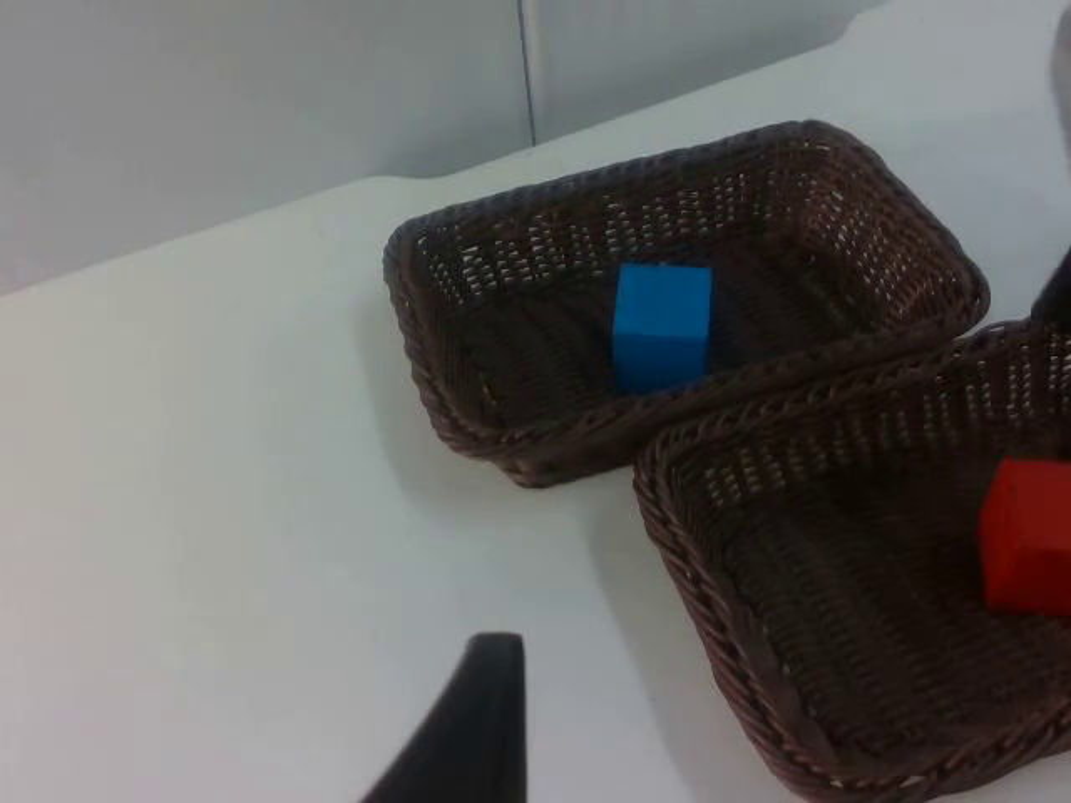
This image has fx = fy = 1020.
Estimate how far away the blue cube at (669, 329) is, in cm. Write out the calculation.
Physical size ~ 4.9 cm
Endpoints: (613, 327), (708, 332)
Size in pixels = sqrt((708 - 613)**2 + (332 - 327)**2) = 95 px
Depth = focal length * physical size / size in pixels = 1020 * 4.9 / 95 = 52.6 cm
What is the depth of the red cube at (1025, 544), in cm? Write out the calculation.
Physical size ~ 6.8 cm
Endpoints: (1025, 460), (1025, 611)
Size in pixels = 611 - 460 = 151 px
Depth = focal length * physical size / size in pixels = 1020 * 6.8 / 151 = 45.9 cm
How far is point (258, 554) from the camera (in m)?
0.534
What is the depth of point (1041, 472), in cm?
45.7
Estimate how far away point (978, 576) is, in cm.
48.3
